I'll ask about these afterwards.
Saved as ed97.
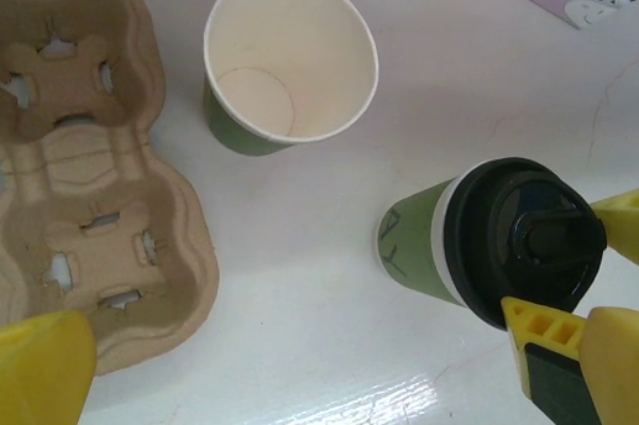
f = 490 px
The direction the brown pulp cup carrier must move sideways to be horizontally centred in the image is right.
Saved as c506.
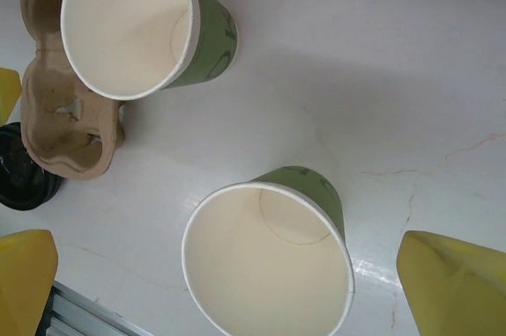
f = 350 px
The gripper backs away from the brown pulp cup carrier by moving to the right.
